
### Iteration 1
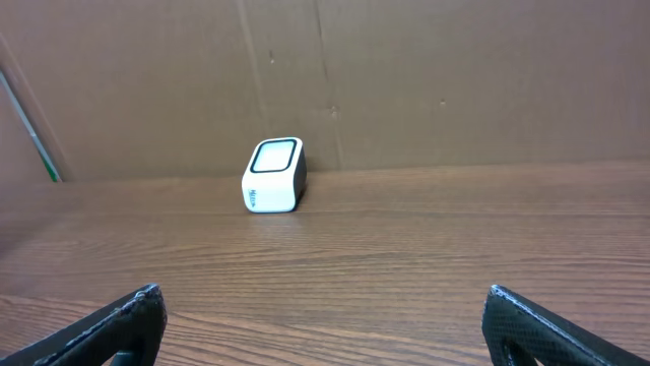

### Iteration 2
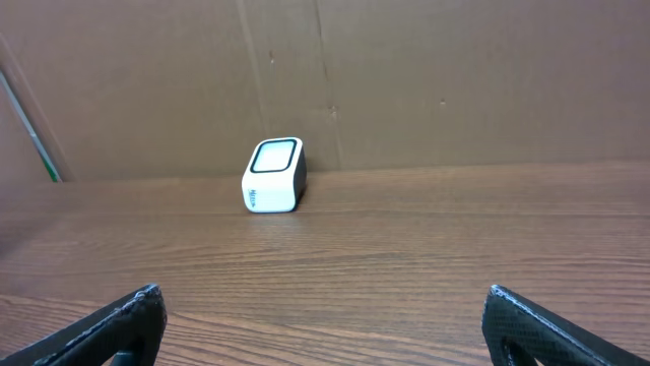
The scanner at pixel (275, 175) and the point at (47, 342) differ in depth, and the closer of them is the point at (47, 342).
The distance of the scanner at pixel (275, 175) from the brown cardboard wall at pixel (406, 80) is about 27.7 cm.
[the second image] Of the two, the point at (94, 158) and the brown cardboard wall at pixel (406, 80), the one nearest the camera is the brown cardboard wall at pixel (406, 80).
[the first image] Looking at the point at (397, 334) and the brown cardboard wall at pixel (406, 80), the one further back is the brown cardboard wall at pixel (406, 80).
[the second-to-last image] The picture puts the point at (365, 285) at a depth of 36.4 cm.
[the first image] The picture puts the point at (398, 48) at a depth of 54.8 cm.
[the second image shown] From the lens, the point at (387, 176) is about 60.9 cm away.
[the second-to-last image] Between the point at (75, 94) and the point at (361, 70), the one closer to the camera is the point at (361, 70).
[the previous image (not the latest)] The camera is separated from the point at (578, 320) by 28.4 cm.
